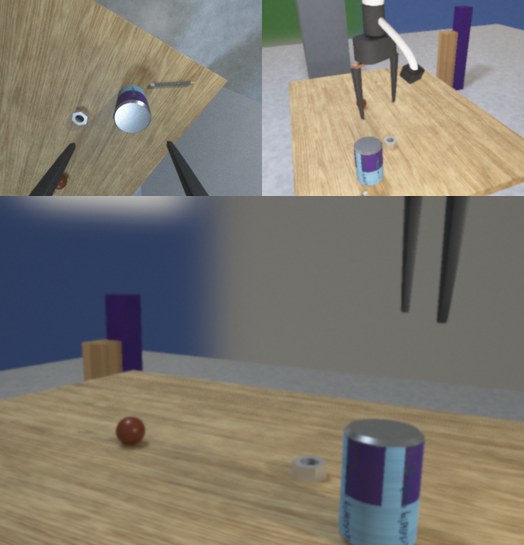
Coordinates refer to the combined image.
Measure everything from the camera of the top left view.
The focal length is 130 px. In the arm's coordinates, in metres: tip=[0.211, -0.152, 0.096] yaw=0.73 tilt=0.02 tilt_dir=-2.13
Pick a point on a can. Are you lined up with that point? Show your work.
Can: pixel (132, 110)
Spot straight below the gripper: (124, 103)
Offset right in the picture ≈ 0.013 m
Offset up in the picture ≈ -0.013 m
Picture right, in the arm's axes = (cos(yaw), sin(yaw)) = (cos(0.73), sin(0.73)) = (0.745, 0.667)
Picture up, in the arm's axes = (-sin(yaw), cos(yaw)) = (-0.667, 0.745)
Move = offset right × picture right + offset up × picture up = 0.013 × (0.745, 0.667) + (-0.013) × (-0.667, 0.745) = (0.018, -0.001) m
Goal = tip + move = (0.211, -0.152) + (0.018, -0.001) = (0.229, -0.153) m
Distance to move = √(0.018² + (-0.001)²) = 0.018 m
Lined up (within 0.02 m)? 0.018 < 0.02, so yes
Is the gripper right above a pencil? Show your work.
Pencil: pixel (171, 83)
Spot straight below the gripper: (124, 103)
Offset right in the picture ≈ 0.113 m
Offset up in the picture ≈ 0.008 m
Picture right, in the arm's axes = (cos(yaw), sin(yaw)) = (cos(0.73), sin(0.73)) = (0.745, 0.667)
Picture up, in the arm's axes = (-sin(yaw), cos(yaw)) = (-0.667, 0.745)
Move = offset right × picture right + offset up × picture up = 0.113 × (0.745, 0.667) + 0.008 × (-0.667, 0.745) = (0.079, 0.081) m
Goal = tip + move = (0.211, -0.152) + (0.079, 0.081) = (0.290, -0.071) m
Distance to move = √(0.079² + 0.081²) = 0.113 m
Lined up (within 0.02 m)? 0.113 ≥ 0.02, so no
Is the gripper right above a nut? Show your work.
Nut: pixel (78, 118)
Spot straight below the gripper: (124, 103)
Offset right in the picture ≈ -0.136 m
Offset up in the picture ≈ -0.092 m
Picture right, in the arm's axes = (cos(yaw), sin(yaw)) = (cos(0.73), sin(0.73)) = (0.745, 0.667)
Picture up, in the arm's axes = (-sin(yaw), cos(yaw)) = (-0.667, 0.745)
Move = offset right × picture right + offset up × picture up = -0.136 × (0.745, 0.667) + (-0.092) × (-0.667, 0.745) = (-0.040, -0.159) m
Goal = tip + move = (0.211, -0.152) + (-0.040, -0.159) = (0.171, -0.311) m
Distance to move = √((-0.040)² + (-0.159)²) = 0.164 m
Lined up (within 0.02 m)? 0.164 ≥ 0.02, so no
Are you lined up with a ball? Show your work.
Ball: pixel (62, 183)
Spot straight below the gripper: (124, 103)
Offset right in the picture ≈ -0.222 m
Offset up in the picture ≈ -0.327 m
Picture right, in the arm's axes = (cos(yaw), sin(yaw)) = (cos(0.73), sin(0.73)) = (0.745, 0.667)
Picture up, in the arm's axes = (-sin(yaw), cos(yaw)) = (-0.667, 0.745)
Move = offset right × picture right + offset up × picture up = -0.222 × (0.745, 0.667) + (-0.327) × (-0.667, 0.745) = (0.053, -0.392) m
Goal = tip + move = (0.211, -0.152) + (0.053, -0.392) = (0.264, -0.544) m
Distance to move = √(0.053² + (-0.392)²) = 0.396 m
Lined up (within 0.02 m)? 0.396 ≥ 0.02, so no
